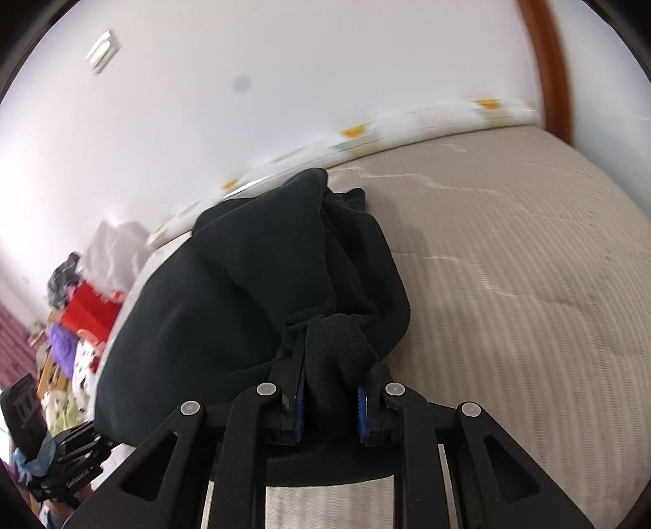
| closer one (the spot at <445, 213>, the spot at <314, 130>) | The spot at <445, 213> |
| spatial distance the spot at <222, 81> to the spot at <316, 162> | 221 mm |
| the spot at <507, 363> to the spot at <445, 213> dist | 164 mm |
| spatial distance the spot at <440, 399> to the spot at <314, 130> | 403 mm |
